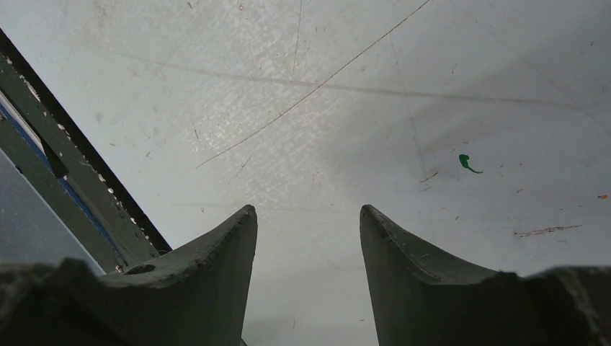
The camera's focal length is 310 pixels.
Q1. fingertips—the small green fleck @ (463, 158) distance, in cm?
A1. 7.7 cm

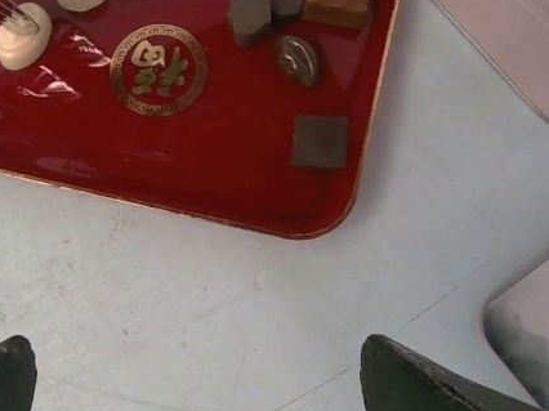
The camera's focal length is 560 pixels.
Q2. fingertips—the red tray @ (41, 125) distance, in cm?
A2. 21.9 cm

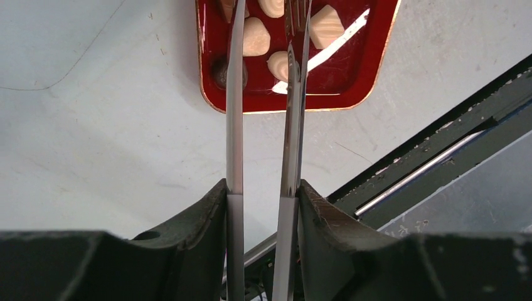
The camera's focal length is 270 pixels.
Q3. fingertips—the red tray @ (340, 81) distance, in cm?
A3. 17.3 cm

